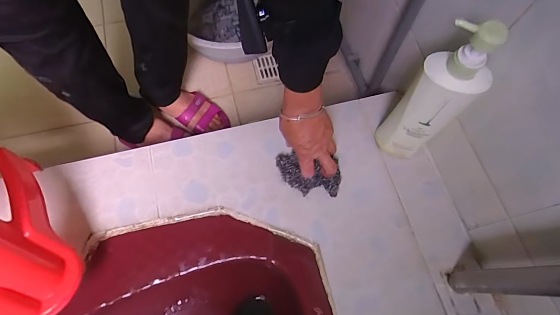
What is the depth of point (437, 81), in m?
0.410
